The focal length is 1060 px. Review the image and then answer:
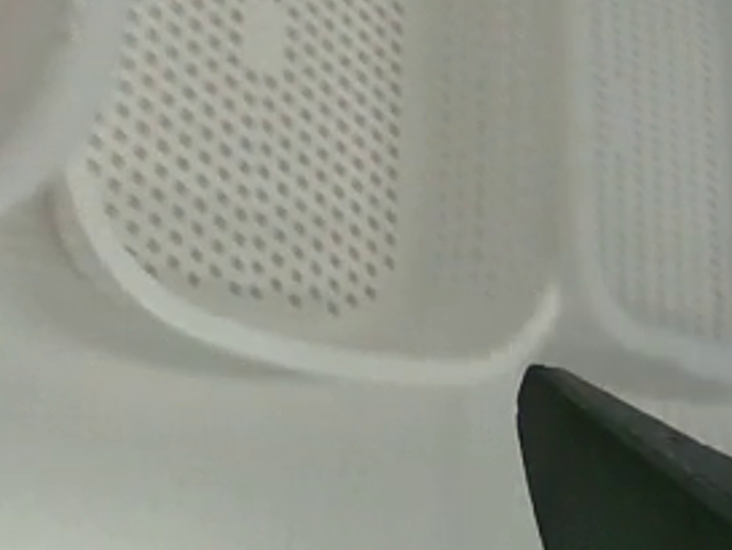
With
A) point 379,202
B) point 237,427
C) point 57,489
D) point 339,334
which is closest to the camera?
point 57,489

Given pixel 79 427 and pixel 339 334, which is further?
pixel 339 334

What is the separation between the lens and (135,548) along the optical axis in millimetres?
434

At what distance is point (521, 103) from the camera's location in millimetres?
521

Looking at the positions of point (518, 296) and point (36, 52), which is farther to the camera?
point (518, 296)

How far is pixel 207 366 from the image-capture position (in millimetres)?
472

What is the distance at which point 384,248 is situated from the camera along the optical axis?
53.9cm

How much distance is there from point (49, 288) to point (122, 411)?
0.203 ft

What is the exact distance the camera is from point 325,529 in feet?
1.600

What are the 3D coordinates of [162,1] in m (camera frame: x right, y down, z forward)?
(-0.101, -0.131, 0.496)

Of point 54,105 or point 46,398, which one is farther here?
point 46,398

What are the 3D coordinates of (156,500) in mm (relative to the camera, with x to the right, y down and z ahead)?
(-93, 98, 444)

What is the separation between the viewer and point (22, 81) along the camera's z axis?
0.311 meters

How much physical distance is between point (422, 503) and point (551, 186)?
0.538 feet

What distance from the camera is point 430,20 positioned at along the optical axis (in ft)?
1.914

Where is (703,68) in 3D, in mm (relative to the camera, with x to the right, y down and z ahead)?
(214, -134, 720)

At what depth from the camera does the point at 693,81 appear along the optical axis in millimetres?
710

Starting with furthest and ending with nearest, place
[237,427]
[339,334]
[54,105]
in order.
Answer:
[339,334]
[237,427]
[54,105]

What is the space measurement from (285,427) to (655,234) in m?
0.283

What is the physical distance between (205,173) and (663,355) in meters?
0.222

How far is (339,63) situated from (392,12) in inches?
2.06

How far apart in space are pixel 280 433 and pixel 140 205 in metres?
0.123

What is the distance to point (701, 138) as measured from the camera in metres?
0.702
